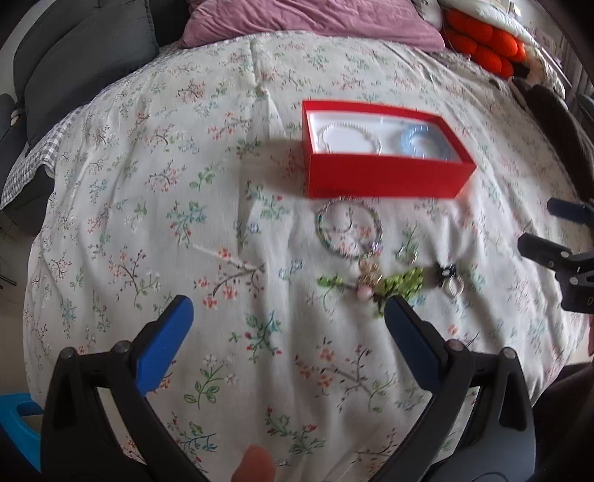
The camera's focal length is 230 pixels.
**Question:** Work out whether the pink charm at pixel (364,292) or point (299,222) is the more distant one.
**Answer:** point (299,222)

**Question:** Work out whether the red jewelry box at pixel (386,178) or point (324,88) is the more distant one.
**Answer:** point (324,88)

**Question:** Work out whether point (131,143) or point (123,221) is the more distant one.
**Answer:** point (131,143)

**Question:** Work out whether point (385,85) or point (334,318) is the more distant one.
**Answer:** point (385,85)

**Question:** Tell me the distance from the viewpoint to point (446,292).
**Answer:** 16.7cm

